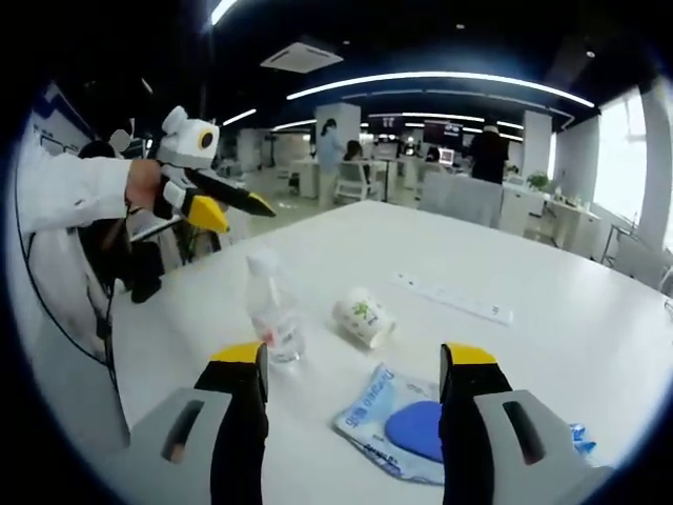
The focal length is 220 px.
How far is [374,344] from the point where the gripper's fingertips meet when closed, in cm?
20.3

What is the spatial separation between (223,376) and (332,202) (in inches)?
145.92

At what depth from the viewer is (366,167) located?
2.763m

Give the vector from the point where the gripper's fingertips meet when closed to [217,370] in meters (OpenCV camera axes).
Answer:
(-0.065, -0.005, -0.060)

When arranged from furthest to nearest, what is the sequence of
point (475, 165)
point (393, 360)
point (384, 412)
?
1. point (475, 165)
2. point (393, 360)
3. point (384, 412)

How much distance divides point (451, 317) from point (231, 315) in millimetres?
409

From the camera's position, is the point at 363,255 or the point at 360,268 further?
the point at 363,255

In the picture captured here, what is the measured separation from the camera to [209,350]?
0.907ft

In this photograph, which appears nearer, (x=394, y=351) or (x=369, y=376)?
(x=369, y=376)

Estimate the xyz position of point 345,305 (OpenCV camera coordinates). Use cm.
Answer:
(-0.6, 9.0, 32.5)

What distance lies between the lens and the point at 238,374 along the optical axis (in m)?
0.069

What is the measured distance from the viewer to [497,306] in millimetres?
376

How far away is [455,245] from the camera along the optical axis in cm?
64.9

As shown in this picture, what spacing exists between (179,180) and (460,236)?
79.3 centimetres

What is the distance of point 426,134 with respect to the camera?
295.8cm

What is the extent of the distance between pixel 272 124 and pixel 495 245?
5.064 metres

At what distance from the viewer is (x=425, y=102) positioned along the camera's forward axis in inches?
159.62

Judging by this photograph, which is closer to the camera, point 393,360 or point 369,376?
point 369,376

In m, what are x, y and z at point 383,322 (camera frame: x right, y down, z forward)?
(0.047, 0.107, 0.295)

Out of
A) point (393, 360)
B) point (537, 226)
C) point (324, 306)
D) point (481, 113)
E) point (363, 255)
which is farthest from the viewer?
point (481, 113)

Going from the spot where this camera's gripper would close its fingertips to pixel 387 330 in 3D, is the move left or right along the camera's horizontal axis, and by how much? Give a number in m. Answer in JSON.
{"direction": "right", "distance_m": 0.046}

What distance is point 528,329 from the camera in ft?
0.989

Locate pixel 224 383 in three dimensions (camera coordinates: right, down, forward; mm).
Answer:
(-45, 50, 60)

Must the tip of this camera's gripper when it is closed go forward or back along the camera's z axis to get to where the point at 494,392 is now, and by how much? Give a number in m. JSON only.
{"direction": "back", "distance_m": 0.078}

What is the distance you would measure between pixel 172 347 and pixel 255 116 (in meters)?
5.218

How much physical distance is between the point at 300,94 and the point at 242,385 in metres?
5.329

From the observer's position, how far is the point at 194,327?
31.6 cm
